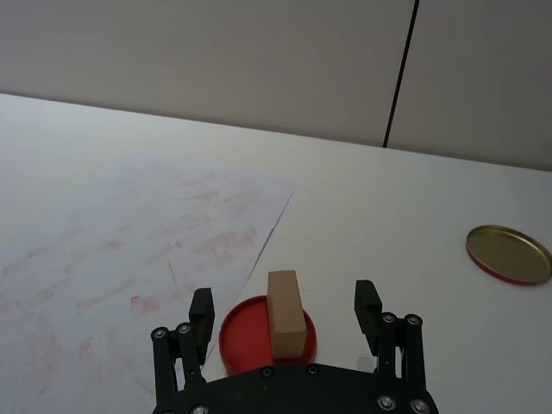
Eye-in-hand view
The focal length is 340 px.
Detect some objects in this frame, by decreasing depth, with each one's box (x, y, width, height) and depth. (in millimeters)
- gold metal lid: [466, 225, 86, 60]; 295 mm
- white paper sheet: [0, 157, 292, 257]; 254 mm
- red round lid: [219, 295, 98, 79]; 230 mm
- wooden block: [267, 271, 39, 89]; 197 mm

